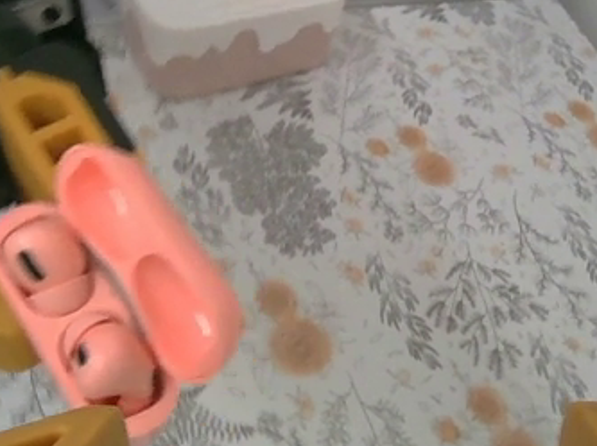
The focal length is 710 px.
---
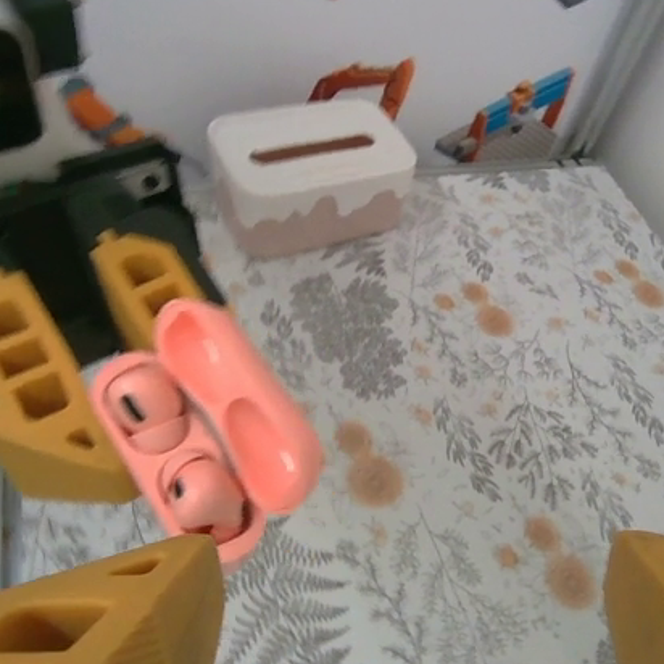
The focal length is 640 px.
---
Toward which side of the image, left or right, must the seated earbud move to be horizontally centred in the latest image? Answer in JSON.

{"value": "right"}

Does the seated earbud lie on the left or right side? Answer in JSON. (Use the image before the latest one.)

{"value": "left"}

